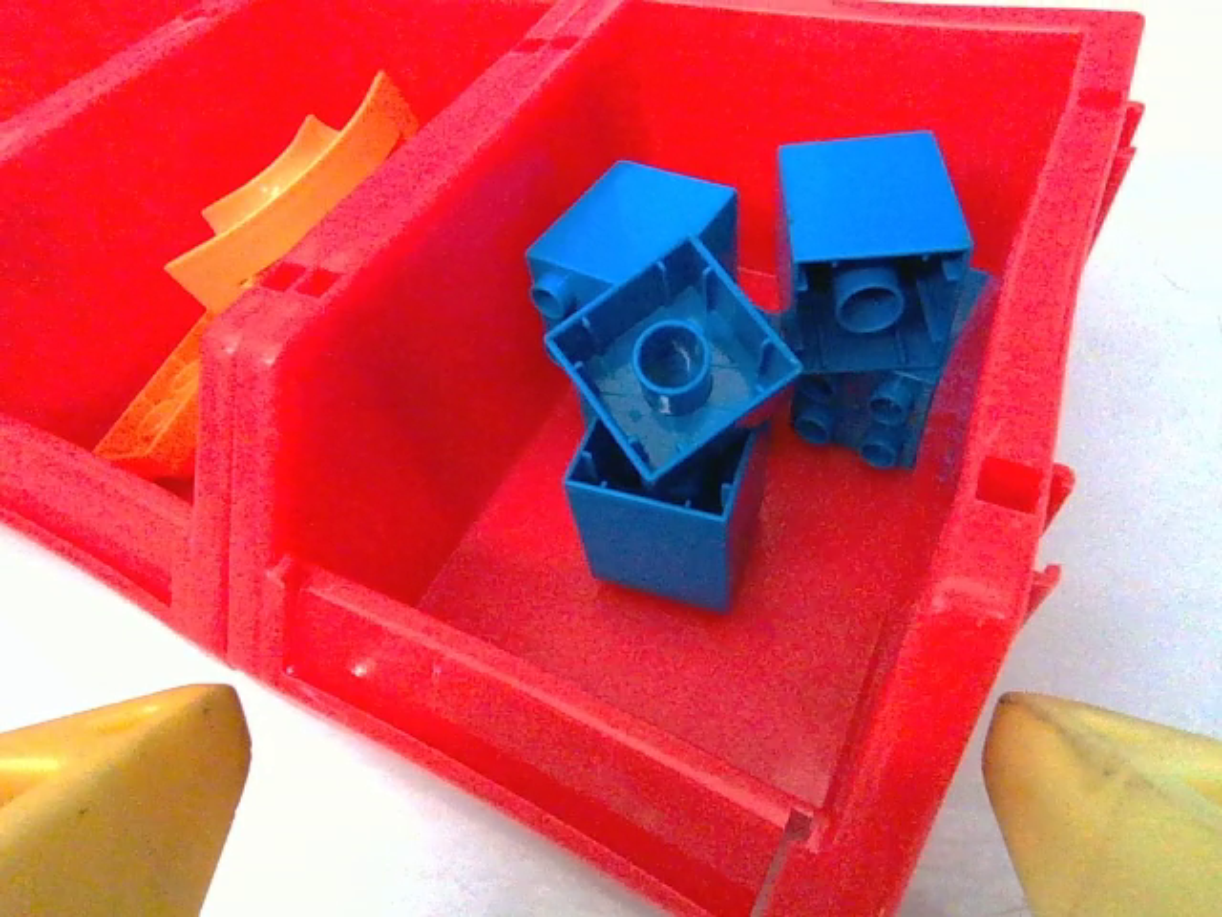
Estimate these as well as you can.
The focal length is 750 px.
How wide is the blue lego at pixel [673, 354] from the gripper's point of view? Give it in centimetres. ~3.3 cm
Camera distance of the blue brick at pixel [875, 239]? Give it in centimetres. ~13.0 cm
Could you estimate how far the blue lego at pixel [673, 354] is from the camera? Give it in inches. ~5.2 in
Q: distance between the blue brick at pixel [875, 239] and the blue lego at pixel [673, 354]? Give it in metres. ~0.040 m
